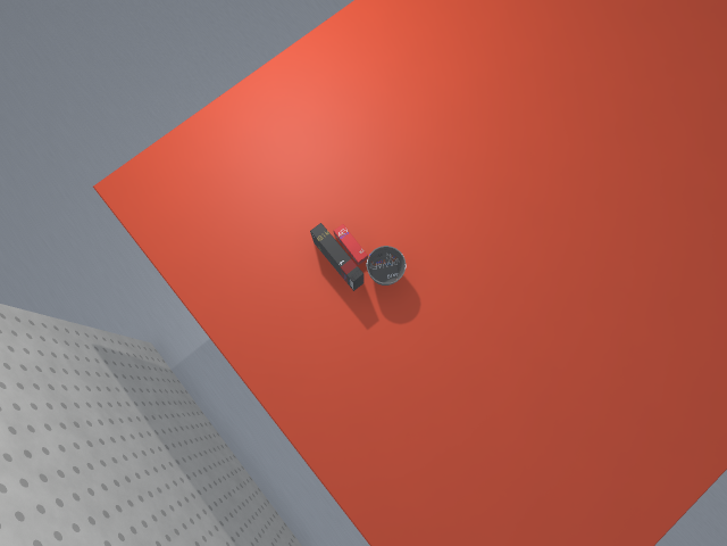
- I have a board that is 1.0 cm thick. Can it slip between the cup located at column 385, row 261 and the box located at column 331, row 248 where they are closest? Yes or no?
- no
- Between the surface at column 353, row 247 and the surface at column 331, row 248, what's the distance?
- ~5.3 cm
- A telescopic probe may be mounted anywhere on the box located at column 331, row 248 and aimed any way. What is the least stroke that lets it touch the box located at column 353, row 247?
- ~1.0 cm
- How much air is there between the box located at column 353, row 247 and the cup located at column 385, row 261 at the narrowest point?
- ~1.1 cm
